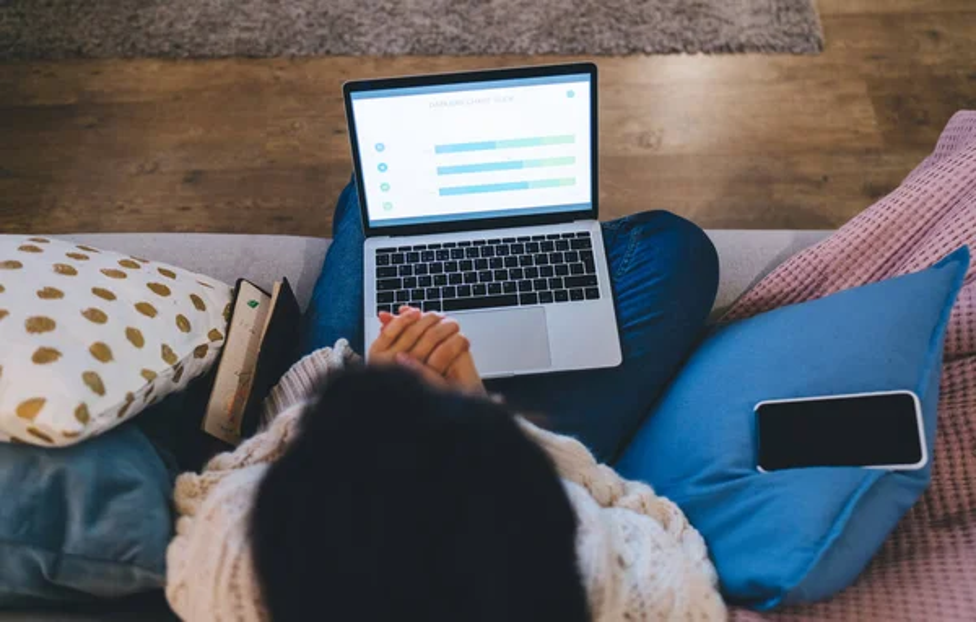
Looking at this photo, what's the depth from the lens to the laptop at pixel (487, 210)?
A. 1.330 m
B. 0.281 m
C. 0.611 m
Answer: A
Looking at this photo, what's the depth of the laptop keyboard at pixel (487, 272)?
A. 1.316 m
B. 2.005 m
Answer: A
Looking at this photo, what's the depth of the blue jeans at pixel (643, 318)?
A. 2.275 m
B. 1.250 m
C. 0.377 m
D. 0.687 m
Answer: B
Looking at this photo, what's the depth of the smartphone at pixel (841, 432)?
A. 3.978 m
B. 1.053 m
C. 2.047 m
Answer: B
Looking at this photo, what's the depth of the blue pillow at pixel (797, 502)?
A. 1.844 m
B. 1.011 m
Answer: B
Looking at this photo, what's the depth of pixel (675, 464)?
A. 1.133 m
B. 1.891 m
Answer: A
